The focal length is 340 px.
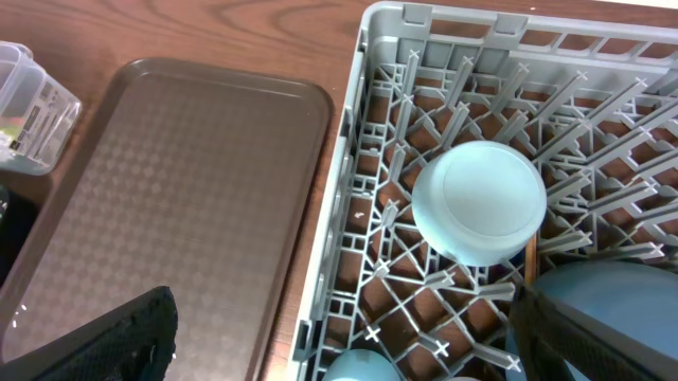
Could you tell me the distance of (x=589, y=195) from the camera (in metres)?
0.363

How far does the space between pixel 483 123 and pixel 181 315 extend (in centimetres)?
40.1

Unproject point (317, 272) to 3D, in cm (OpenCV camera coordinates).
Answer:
(-1.5, 6.6, 27.3)

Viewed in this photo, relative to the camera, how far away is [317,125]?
1.399 feet

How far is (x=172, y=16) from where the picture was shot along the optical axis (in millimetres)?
499

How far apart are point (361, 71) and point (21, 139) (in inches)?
15.11

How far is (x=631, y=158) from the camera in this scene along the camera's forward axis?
1.225 feet

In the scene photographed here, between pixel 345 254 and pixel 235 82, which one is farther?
pixel 235 82

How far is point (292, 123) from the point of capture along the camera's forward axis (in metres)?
0.430

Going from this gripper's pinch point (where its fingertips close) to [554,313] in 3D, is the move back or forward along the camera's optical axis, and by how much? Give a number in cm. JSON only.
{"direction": "back", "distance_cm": 1.8}

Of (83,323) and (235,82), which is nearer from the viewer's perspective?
(83,323)

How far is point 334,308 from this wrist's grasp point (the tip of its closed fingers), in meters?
0.269

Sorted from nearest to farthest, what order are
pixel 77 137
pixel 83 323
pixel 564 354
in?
pixel 564 354 < pixel 83 323 < pixel 77 137

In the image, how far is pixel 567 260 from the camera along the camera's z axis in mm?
341

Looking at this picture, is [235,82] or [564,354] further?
[235,82]

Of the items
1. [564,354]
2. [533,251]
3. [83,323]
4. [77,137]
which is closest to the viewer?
[564,354]

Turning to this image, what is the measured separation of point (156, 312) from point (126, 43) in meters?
0.527

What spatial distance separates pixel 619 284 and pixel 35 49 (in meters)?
0.752

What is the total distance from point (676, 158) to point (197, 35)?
1.914 feet

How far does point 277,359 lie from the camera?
347mm

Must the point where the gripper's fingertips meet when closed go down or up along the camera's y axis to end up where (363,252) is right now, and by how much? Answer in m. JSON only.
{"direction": "down", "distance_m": 0.031}

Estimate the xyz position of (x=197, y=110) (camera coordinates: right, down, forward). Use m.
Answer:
(-0.179, -0.102, 0.444)

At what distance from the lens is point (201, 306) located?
0.367 metres

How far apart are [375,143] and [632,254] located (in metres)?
0.258

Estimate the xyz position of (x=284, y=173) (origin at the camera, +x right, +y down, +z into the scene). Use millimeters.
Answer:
(-61, -19, 410)

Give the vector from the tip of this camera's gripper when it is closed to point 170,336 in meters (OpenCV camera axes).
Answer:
(-0.049, 0.009, 0.006)

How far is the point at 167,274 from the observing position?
38.0 cm
